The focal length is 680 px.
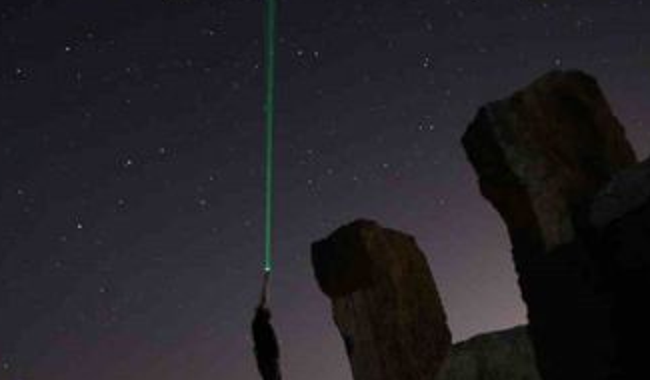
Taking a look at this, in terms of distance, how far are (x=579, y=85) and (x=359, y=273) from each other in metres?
2.03

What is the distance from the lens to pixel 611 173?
2.60 m

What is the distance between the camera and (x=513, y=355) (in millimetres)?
3334

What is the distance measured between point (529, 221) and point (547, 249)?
132mm

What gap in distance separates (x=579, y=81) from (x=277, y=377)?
4659mm

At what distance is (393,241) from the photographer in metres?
4.53

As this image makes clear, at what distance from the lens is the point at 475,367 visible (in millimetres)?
3495

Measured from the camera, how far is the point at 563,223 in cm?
248

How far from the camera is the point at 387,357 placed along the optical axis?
13.6 ft

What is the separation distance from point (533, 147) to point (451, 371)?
152 cm

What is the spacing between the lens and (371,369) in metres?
4.16

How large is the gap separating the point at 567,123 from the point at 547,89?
0.16 m

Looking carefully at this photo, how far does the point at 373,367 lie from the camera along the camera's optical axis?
4.16m

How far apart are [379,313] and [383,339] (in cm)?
16

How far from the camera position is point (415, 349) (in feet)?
13.8

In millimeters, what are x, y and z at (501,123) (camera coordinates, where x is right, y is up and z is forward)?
(687, 265, 2670)

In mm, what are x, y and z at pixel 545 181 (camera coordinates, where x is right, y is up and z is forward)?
(813, 38, 2560)

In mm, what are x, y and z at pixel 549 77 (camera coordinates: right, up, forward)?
(910, 462, 2770)
